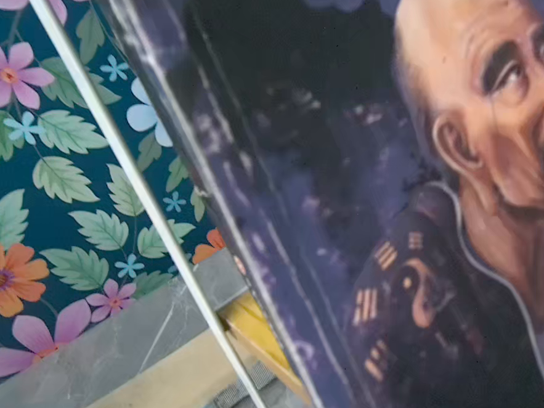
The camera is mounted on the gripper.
- How far into the scene is pixel <113, 349>, counting from the camera, in inches?
- 21.3 inches
- How far into the scene is pixel <493, 302>, counting from the camera, in inches?
- 3.4 inches
- How far into the scene is pixel <58, 379>, counting from the camera, in inches?
- 20.8 inches
